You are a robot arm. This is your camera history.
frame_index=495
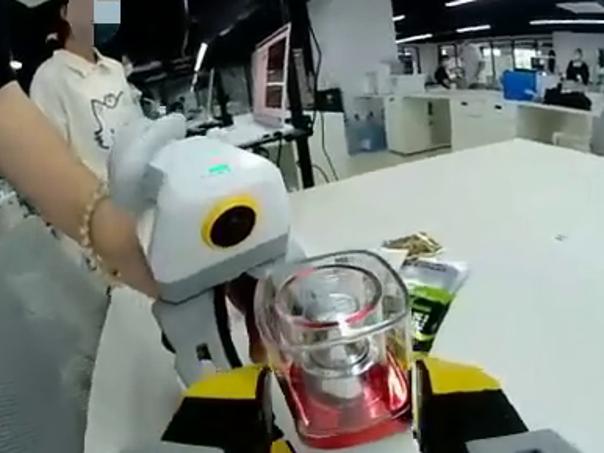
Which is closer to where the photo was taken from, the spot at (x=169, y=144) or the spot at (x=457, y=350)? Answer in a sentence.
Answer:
Of the spot at (x=169, y=144) and the spot at (x=457, y=350), nearest the camera position is the spot at (x=169, y=144).
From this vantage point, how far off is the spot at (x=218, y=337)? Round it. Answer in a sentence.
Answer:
Along the camera's viewing axis, the spot at (x=218, y=337) is 15 centimeters out.
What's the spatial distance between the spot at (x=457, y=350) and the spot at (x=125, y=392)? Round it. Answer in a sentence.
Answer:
Going straight from the spot at (x=457, y=350) to the spot at (x=125, y=392) covers 31 centimeters.
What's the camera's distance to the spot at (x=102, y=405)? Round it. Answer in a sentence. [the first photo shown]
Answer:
The photo places the spot at (x=102, y=405) at a depth of 25 centimeters.
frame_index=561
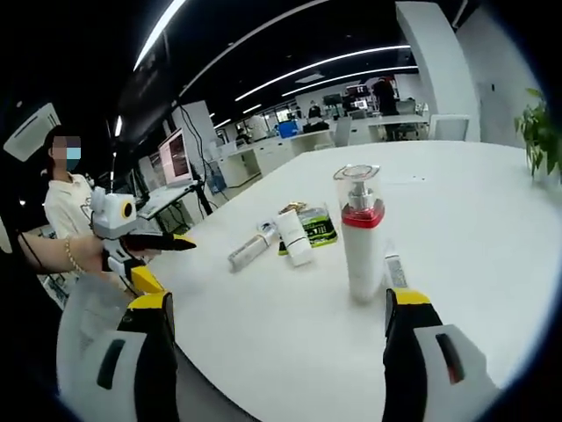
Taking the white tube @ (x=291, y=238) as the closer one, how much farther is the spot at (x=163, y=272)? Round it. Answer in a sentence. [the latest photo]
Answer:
Relative to the white tube @ (x=291, y=238), the spot at (x=163, y=272) is further back by 8 centimeters.
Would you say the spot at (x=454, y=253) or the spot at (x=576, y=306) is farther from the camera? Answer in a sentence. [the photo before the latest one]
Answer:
Of the spot at (x=454, y=253) and the spot at (x=576, y=306), the camera is farther from the spot at (x=454, y=253).
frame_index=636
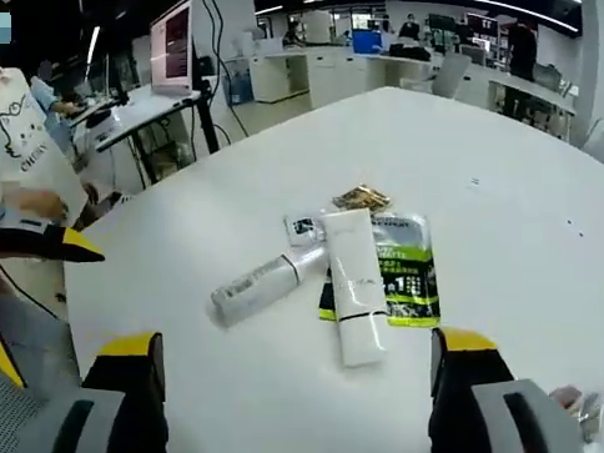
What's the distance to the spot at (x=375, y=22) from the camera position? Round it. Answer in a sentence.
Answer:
The spot at (x=375, y=22) sits 409 centimeters from the camera.
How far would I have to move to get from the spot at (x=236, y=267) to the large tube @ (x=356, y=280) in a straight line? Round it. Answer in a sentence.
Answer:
A string stretched from the spot at (x=236, y=267) to the large tube @ (x=356, y=280) would measure 14 centimeters.
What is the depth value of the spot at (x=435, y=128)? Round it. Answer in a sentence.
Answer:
The spot at (x=435, y=128) appears at a camera distance of 57 centimeters.
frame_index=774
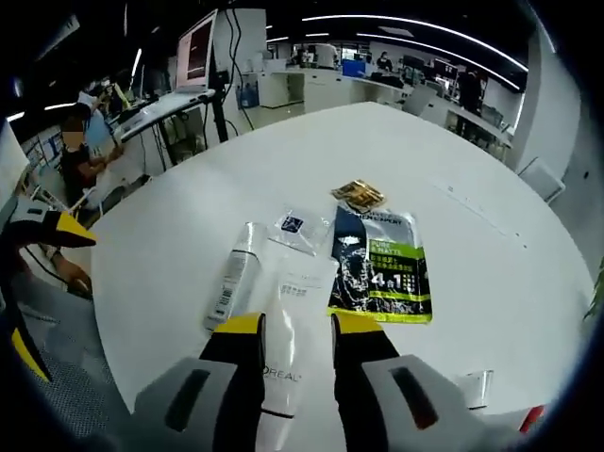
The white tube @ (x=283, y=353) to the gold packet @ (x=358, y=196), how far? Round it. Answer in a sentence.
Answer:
The direct distance between the white tube @ (x=283, y=353) and the gold packet @ (x=358, y=196) works out to 23 centimeters.
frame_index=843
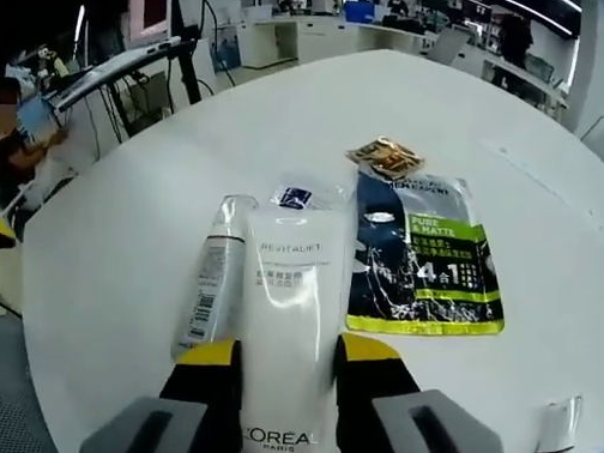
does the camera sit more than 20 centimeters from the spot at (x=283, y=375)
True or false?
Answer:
false
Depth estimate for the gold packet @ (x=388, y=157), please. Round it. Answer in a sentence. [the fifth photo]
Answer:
The gold packet @ (x=388, y=157) appears at a camera distance of 26 centimeters.
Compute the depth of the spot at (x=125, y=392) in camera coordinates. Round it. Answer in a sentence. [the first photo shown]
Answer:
Looking through the camera, the spot at (x=125, y=392) is about 26 centimeters away.
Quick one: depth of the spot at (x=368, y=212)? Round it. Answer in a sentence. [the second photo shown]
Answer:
The spot at (x=368, y=212) appears at a camera distance of 15 centimeters.
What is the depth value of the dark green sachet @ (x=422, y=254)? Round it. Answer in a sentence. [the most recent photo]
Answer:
The depth of the dark green sachet @ (x=422, y=254) is 17 centimeters.
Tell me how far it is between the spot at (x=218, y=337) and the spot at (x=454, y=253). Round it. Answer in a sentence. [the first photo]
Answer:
From the spot at (x=218, y=337) to the spot at (x=454, y=253) it is 33 centimeters.
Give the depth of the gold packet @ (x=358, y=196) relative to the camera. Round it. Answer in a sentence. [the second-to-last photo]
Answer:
The distance between the lens and the gold packet @ (x=358, y=196) is 29 centimeters.
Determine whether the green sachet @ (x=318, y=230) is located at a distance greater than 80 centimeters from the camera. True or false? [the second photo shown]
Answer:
false
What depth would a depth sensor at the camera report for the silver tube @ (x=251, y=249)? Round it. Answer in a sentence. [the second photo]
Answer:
The distance from the camera to the silver tube @ (x=251, y=249) is 36 centimeters.
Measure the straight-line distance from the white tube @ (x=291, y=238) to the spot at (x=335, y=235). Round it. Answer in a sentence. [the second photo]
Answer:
The vector from the white tube @ (x=291, y=238) to the spot at (x=335, y=235) has a length of 8 centimeters.
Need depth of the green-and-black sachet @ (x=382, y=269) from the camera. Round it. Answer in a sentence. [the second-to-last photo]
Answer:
The scene depth at the green-and-black sachet @ (x=382, y=269) is 20 centimeters.
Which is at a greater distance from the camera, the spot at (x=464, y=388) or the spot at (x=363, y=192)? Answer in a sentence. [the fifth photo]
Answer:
Between the spot at (x=464, y=388) and the spot at (x=363, y=192), the one lying at greater depth is the spot at (x=363, y=192).
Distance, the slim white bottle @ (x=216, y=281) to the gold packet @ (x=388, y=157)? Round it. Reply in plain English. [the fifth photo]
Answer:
Straight-line distance, the slim white bottle @ (x=216, y=281) to the gold packet @ (x=388, y=157): 21 centimeters.
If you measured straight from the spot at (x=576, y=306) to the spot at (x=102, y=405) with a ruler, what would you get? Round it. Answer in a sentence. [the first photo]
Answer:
A string stretched from the spot at (x=576, y=306) to the spot at (x=102, y=405) would measure 48 centimeters.
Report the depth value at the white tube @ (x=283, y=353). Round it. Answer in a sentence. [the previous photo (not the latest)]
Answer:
The distance between the lens and the white tube @ (x=283, y=353) is 15 centimeters.
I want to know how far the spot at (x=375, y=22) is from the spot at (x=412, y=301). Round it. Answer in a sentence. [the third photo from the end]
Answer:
The distance from the spot at (x=375, y=22) to the spot at (x=412, y=301) is 595 centimeters.
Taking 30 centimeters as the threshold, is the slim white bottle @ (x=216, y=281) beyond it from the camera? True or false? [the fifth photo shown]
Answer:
false
